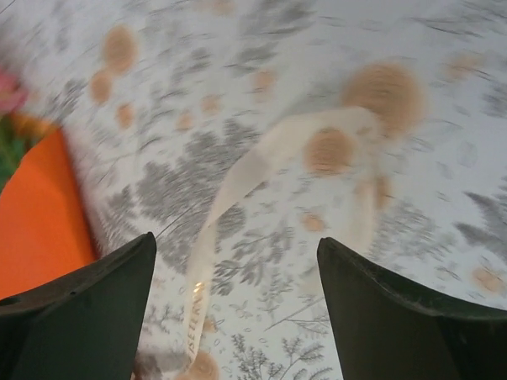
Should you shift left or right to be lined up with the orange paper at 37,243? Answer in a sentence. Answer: From the hand's current position, the orange paper at 37,243 is to the left.
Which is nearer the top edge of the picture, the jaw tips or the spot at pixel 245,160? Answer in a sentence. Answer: The spot at pixel 245,160 is nearer the top of the picture than the jaw tips.
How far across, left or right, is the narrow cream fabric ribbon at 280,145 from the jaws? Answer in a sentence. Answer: In the left-right direction, the narrow cream fabric ribbon at 280,145 is displaced from the claw by 30 millimetres right.
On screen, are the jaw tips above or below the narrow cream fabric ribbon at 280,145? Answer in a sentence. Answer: In the shot, the jaw tips are below the narrow cream fabric ribbon at 280,145.
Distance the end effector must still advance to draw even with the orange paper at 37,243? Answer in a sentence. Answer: The fingertips would draw even with the orange paper at 37,243 after a forward move of 103 millimetres.
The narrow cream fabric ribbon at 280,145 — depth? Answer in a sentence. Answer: The narrow cream fabric ribbon at 280,145 sits 234 millimetres from the camera.
